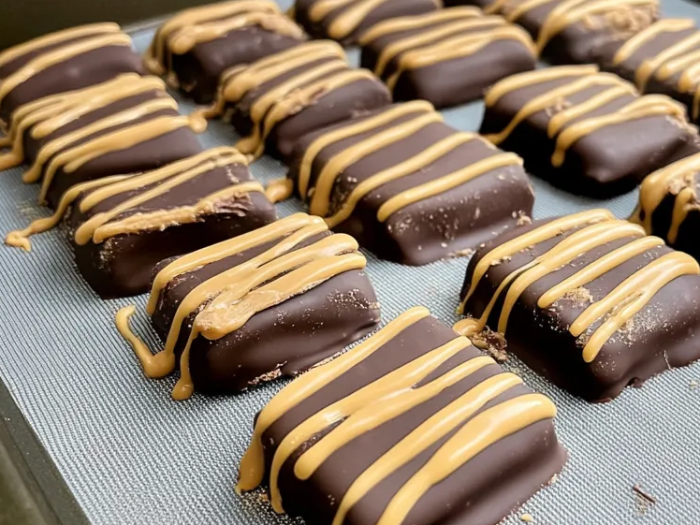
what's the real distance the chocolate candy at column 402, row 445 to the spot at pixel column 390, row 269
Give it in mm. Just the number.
67

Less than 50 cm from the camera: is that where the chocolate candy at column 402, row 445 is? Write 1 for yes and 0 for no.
1

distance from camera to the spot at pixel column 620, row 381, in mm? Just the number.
267

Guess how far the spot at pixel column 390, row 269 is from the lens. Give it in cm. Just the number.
30.0

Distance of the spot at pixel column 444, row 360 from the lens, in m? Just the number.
0.255

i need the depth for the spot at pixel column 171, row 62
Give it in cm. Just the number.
36.0

